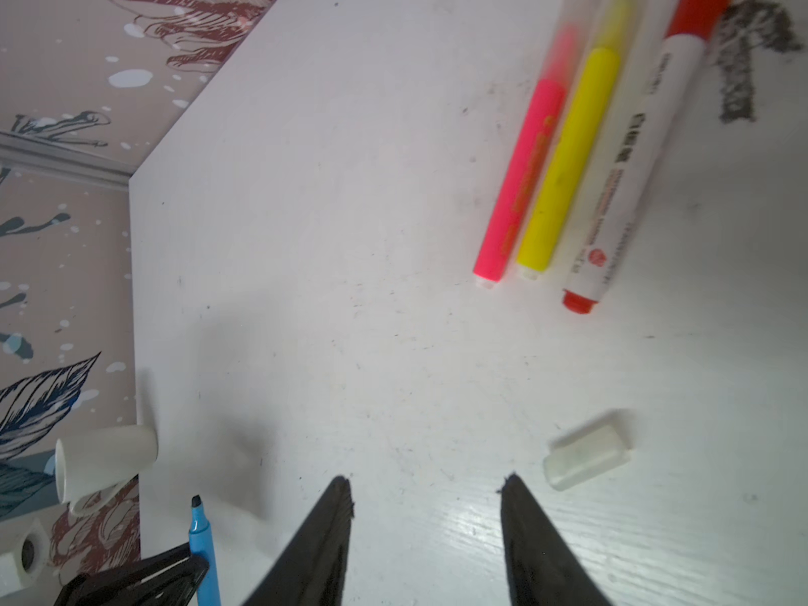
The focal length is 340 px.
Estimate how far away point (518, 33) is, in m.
0.184
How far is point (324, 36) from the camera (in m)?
0.283
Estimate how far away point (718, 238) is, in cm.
13.5
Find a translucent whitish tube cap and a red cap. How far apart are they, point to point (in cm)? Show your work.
Translucent whitish tube cap: at (587, 457), depth ≈ 15.5 cm
Red cap: at (573, 301), depth ≈ 15.4 cm
Gap across the image ≈ 6.7 cm
Depth gap = 15.5 - 15.4 = 0.1 cm
Distance = √(gap across the image² + depth gap²) = √(6.7² + 0.1²) = 6.7 cm
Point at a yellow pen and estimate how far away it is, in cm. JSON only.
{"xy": [604, 61], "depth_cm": 14.9}
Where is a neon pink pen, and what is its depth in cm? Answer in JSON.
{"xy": [570, 39], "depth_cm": 16.6}
